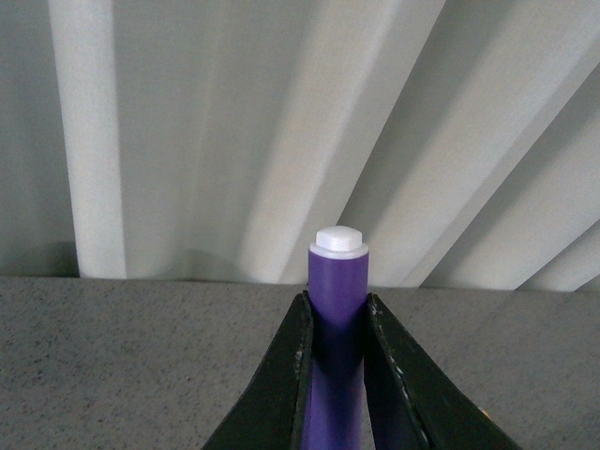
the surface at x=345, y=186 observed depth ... 33.5 centimetres
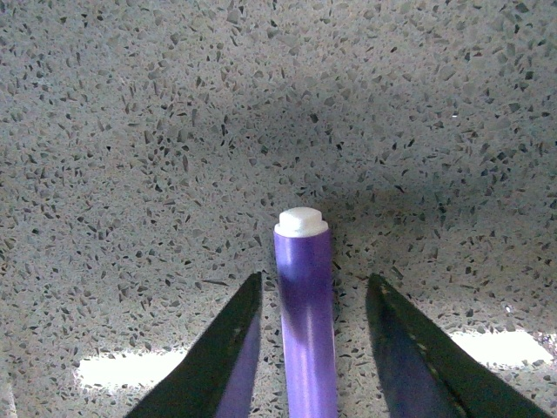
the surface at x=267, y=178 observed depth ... 10.0 centimetres
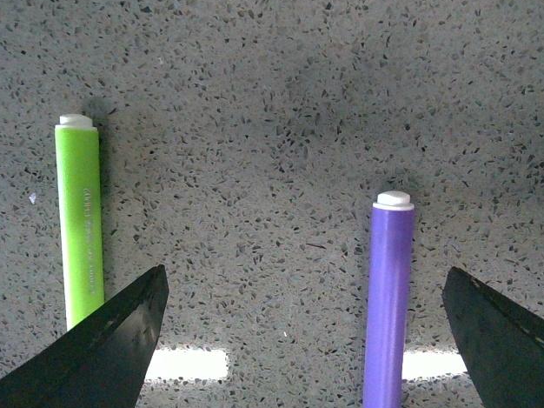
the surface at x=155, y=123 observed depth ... 14.3 centimetres
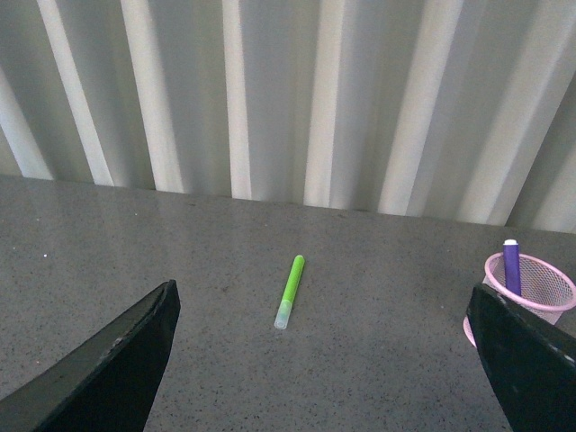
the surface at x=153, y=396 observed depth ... 8.7 centimetres
